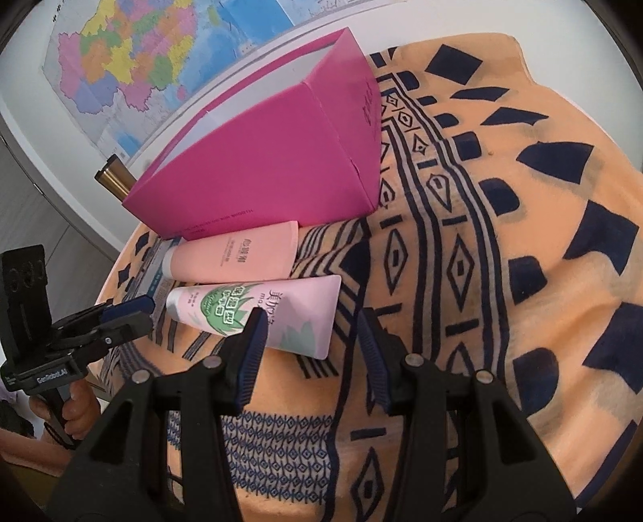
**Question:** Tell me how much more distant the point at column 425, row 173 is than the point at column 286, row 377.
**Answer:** 1.5 in

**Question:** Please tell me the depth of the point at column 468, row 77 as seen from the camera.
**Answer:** 8.7 in

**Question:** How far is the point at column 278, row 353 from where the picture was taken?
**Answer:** 5.6 in

